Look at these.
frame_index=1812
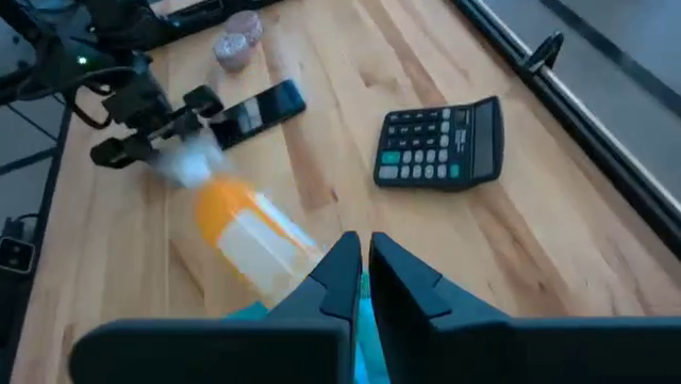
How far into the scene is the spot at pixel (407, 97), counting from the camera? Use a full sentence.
The z-distance from the camera to the spot at pixel (407, 97) is 49.3 centimetres.

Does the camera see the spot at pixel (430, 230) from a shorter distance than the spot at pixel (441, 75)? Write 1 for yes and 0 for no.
1

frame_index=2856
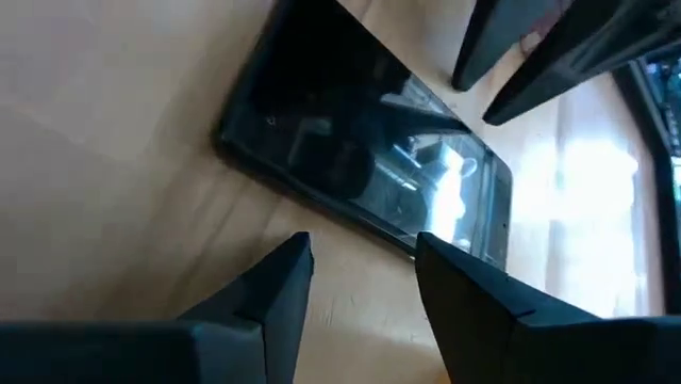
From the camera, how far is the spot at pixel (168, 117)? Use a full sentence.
Relative to the camera, the spot at pixel (168, 117) sits at a depth of 8.5 centimetres.

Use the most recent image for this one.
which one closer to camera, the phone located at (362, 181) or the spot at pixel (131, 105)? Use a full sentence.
Between the spot at pixel (131, 105) and the phone located at (362, 181), the nearer to the camera turns out to be the spot at pixel (131, 105).

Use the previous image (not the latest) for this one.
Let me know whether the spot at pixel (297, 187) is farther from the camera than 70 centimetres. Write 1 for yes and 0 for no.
0

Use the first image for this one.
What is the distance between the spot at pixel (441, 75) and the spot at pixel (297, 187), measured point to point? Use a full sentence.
The Euclidean distance from the spot at pixel (441, 75) to the spot at pixel (297, 187) measures 26.4 centimetres.

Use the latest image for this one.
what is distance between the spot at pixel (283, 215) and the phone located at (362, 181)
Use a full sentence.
A string stretched from the spot at pixel (283, 215) to the phone located at (362, 181) would measure 3.0 centimetres.

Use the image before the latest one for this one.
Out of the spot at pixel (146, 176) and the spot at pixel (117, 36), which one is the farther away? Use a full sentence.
Of the spot at pixel (146, 176) and the spot at pixel (117, 36), the one with the larger depth is the spot at pixel (146, 176).

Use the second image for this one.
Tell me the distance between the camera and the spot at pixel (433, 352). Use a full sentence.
The distance from the camera to the spot at pixel (433, 352) is 13.7 centimetres.

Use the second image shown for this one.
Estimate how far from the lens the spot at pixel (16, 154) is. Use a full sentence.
The camera sees the spot at pixel (16, 154) at a depth of 6.6 centimetres.

